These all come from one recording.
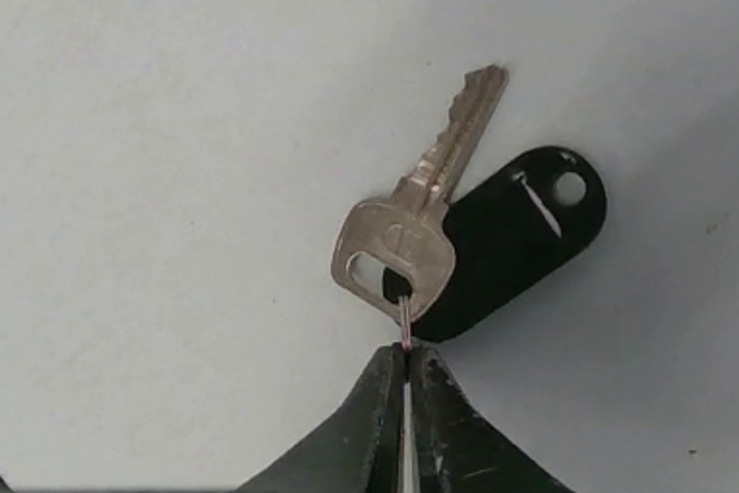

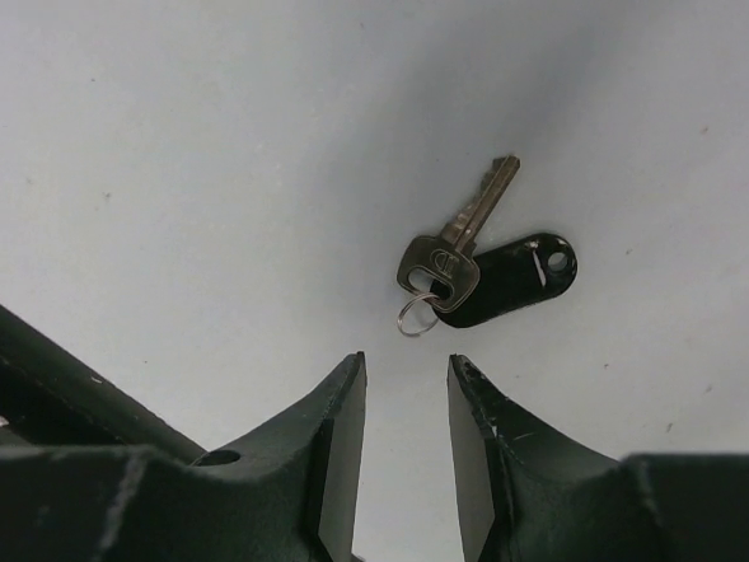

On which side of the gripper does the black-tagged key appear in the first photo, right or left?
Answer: right
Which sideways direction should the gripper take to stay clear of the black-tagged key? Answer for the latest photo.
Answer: left
